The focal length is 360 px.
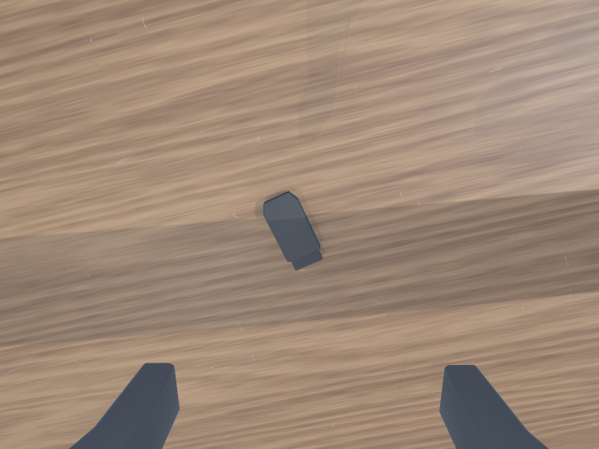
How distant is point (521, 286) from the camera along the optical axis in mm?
236

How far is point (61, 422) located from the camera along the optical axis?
276 millimetres

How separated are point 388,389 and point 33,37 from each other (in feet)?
1.014

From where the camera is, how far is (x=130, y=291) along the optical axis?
240mm

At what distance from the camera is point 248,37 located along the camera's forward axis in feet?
0.632

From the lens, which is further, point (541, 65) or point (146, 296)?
point (146, 296)

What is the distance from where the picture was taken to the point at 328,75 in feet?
0.650

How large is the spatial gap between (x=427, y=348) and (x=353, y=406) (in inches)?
2.77

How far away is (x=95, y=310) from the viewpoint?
245 millimetres

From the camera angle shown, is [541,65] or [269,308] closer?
[541,65]

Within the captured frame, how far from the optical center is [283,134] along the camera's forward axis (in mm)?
208

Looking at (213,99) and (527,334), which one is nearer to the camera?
(213,99)

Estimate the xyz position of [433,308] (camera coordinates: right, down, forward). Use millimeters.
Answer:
(89, 56, 242)

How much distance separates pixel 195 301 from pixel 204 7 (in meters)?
0.173

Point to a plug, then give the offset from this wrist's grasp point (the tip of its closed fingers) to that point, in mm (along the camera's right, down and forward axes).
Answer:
(292, 230), offset (-7, -45, 111)

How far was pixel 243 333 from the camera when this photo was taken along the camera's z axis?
0.249 m

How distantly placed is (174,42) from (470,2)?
6.13 inches

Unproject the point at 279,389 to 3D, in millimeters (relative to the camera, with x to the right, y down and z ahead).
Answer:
(-14, 120, 264)
